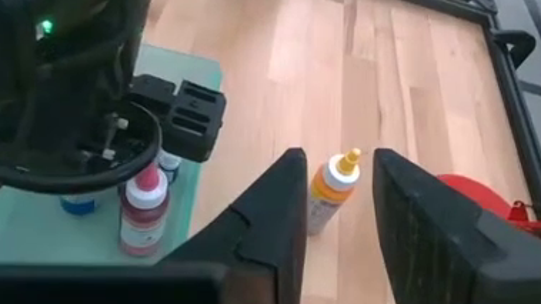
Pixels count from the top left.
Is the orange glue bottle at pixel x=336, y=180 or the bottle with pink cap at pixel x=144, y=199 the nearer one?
bottle with pink cap

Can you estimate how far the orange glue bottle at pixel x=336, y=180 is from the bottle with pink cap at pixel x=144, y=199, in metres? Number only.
0.149

